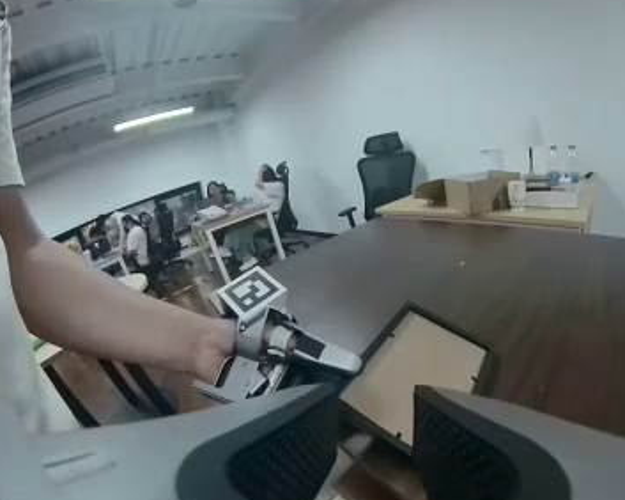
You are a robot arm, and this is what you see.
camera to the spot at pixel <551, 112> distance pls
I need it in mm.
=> 980 millimetres, roughly.
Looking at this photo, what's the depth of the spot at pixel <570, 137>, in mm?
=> Somewhere near 941 millimetres.
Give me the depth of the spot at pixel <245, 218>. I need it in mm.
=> Looks like 2280 millimetres.
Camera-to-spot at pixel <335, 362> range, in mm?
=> It's about 263 millimetres away.
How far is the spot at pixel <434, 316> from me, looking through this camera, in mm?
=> Estimated at 400 millimetres.
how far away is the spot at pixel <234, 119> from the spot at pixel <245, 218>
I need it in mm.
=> 2165 millimetres
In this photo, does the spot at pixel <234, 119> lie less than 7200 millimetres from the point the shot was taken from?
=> Yep.
